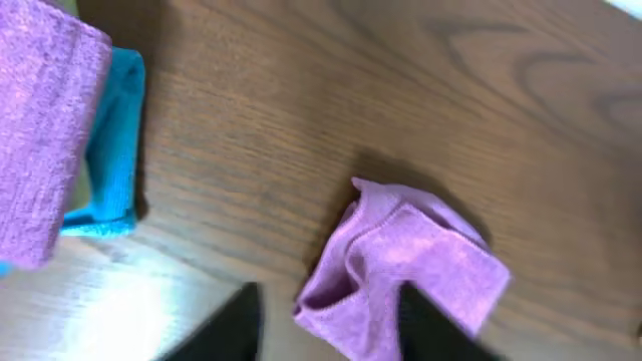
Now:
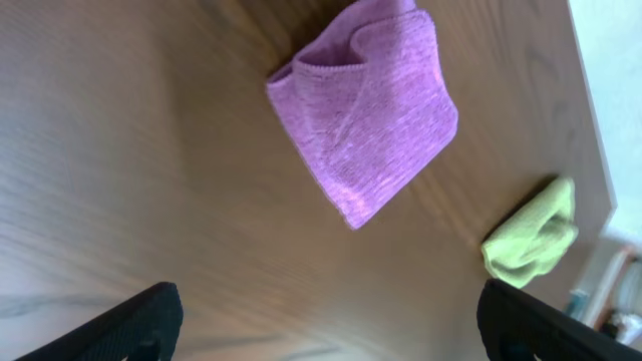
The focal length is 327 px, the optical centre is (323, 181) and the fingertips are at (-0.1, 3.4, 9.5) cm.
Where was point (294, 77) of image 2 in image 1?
[305, 317]
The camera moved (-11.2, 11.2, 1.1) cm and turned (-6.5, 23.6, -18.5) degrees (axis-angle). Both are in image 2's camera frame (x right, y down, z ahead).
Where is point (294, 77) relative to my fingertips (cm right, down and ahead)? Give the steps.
In image 1: (305, 317)
Lens distortion: small
Corrected for the turn = (305, 317) rotated by (6.5, -23.6, 18.5) degrees = (121, 254)
Disparity in y = 254 - 77 = 177 px
Pixels from centre = 254 - 181 = 73 px
Depth = (focal length * move down - pixels from centre * move ahead) / disparity = (327 * 11.2 - 73 * 1.1) / 177 = (3662.4 - 80.3) / 177 = 3582.1 / 177 = 20.2 cm
Right of the camera = (x - centre x) * depth / focal length = (294 - 323) * 20.2 / 327 = -1.8 cm
Down from the camera = (y - centre y) * depth / focal length = (77 - 181) * 20.2 / 327 = -6.4 cm
From the fingertips = (right, down, depth) - fingertips = (-1.8, -6.4, 20.2) - (-0.1, 3.4, 9.5) = (-1.7, -9.8, 10.7) cm
Between the fingers? no
